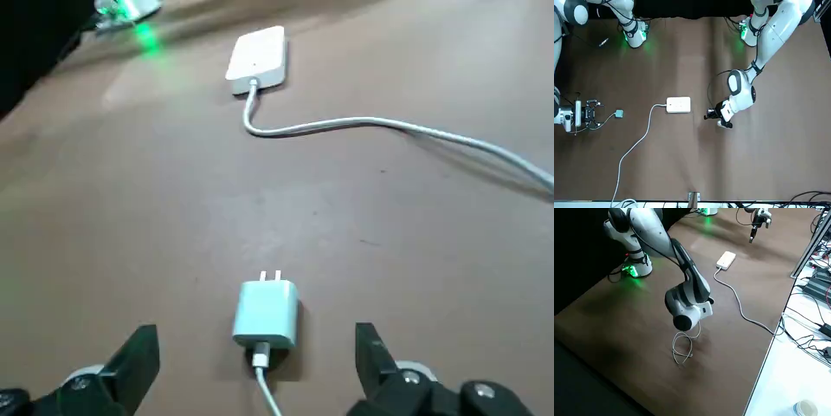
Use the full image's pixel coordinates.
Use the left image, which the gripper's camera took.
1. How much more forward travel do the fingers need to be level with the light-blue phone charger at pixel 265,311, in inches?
3.1 in
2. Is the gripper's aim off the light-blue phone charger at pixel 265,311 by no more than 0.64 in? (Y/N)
N
